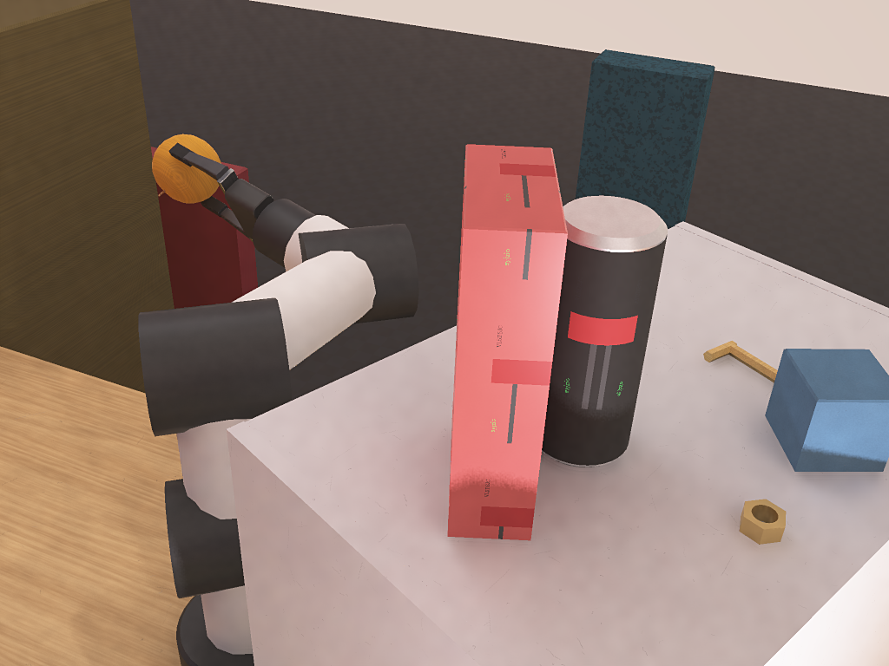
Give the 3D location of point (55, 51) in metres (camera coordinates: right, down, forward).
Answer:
(-0.583, -0.422, 1.379)

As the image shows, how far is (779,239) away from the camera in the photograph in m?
3.129

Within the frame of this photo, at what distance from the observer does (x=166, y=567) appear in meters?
0.983

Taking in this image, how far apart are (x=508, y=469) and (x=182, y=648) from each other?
22.50 inches

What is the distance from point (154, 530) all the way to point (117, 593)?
9.2 centimetres

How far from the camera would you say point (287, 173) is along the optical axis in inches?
135.82

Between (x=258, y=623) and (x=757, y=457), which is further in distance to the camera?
(x=258, y=623)

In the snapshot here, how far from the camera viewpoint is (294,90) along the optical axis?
13.958ft

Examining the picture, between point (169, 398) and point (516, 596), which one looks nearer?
point (516, 596)

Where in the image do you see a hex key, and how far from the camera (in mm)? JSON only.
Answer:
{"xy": [742, 358], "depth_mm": 565}

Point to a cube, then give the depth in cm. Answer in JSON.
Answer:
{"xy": [831, 410], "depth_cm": 46.1}

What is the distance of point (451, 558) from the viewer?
0.424 meters

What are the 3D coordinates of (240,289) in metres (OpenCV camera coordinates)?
(-0.432, -0.093, 1.954)

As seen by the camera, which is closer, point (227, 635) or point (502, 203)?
point (502, 203)

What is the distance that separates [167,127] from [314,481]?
363.5cm

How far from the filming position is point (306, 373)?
238.0cm

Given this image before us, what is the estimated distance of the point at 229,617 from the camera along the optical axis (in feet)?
2.705

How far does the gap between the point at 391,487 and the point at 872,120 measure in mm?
4335

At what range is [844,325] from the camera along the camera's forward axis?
61.0 cm
